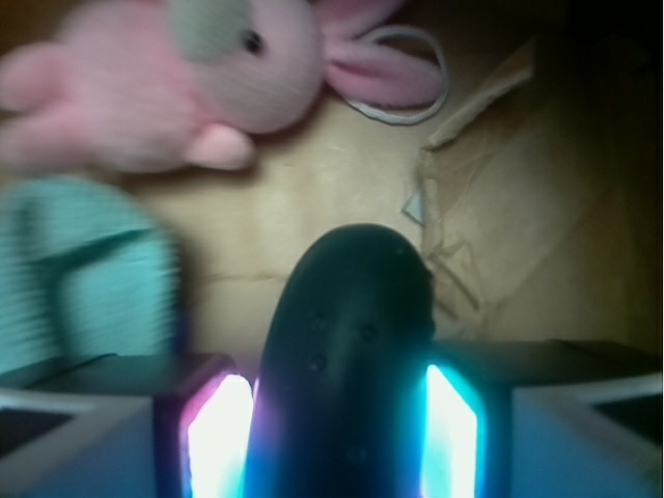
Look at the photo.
Q1. Estimate depth: the surface at (470, 256).
A1. 0.105m

Q2. Tell me the distance from the viewpoint to the surface at (252, 300).
A2. 0.109m

Q3. What's the camera depth reading for the surface at (592, 222)?
A3. 0.102m

Q4. Judging from the image, how far is the surface at (581, 212) from the surface at (470, 256)?
A4. 0.039m

Q5. Camera-to-surface at (243, 213) range?
A5. 0.111m

